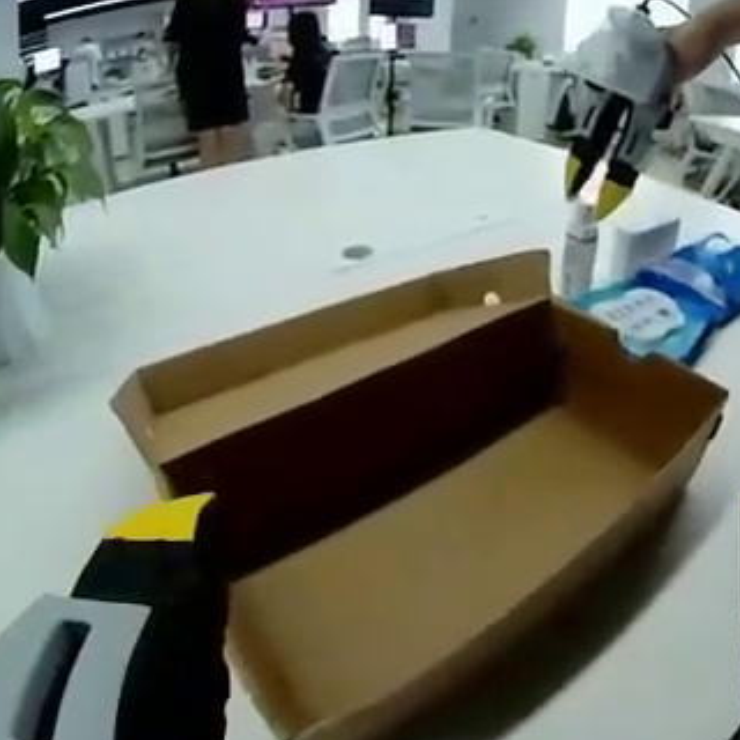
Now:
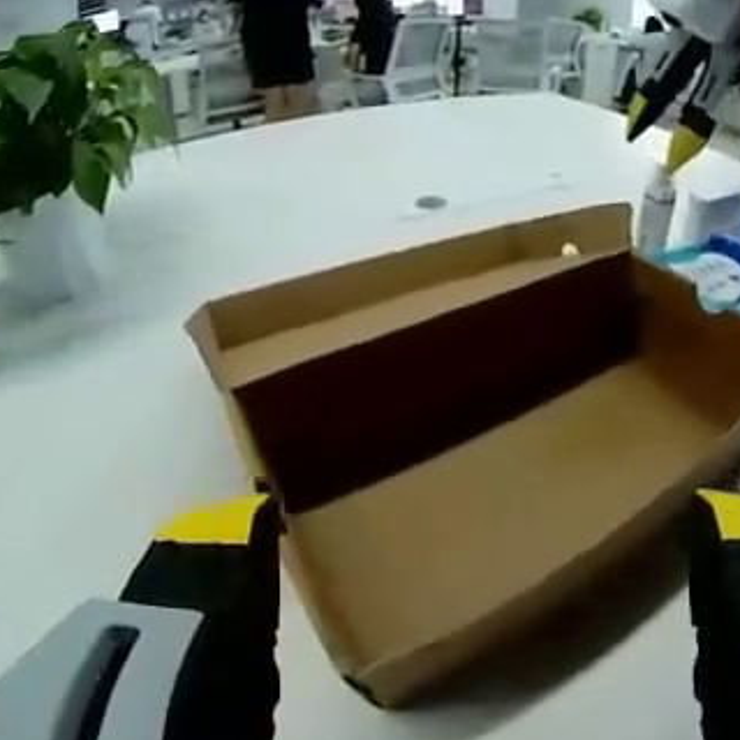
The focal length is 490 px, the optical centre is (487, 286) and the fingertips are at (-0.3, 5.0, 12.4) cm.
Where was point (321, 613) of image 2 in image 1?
[260, 678]
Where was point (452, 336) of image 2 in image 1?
[377, 396]
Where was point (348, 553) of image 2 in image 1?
[287, 615]
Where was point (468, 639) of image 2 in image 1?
[415, 692]
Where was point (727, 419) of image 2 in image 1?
[658, 459]
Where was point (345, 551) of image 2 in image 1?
[284, 613]
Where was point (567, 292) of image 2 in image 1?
[489, 344]
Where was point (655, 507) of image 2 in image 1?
[593, 551]
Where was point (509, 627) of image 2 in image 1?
[445, 684]
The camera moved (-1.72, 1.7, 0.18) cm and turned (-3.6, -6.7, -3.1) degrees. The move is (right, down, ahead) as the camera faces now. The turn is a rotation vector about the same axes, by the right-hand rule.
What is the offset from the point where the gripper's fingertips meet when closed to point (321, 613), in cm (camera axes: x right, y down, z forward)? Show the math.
In image 1: (260, 678)
Lens distortion: too large to triangulate
Depth by eye ≈ 13.2 cm
Right of the camera ≈ -5.6 cm
Down from the camera ≈ 11.1 cm
From the fingertips = (right, down, depth) - fingertips = (-5.6, 11.1, 13.2) - (-0.3, 5.0, 12.4) = (-5.3, 6.1, 0.8) cm
Between the fingers? no
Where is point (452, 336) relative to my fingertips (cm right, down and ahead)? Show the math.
In image 1: (377, 396)
Lens distortion: too large to triangulate
Depth by eye ≈ 28.3 cm
Right of the camera = (x - centre x) * depth / focal length = (452 - 487) * 28.3 / 490 = -2.0 cm
Down from the camera = (y - centre y) * depth / focal length = (336 - 286) * 28.3 / 490 = 2.9 cm
From the fingertips = (right, down, depth) - fingertips = (-2.0, 2.9, 28.3) - (-0.3, 5.0, 12.4) = (-1.7, -2.1, 15.9) cm
Between the fingers? no
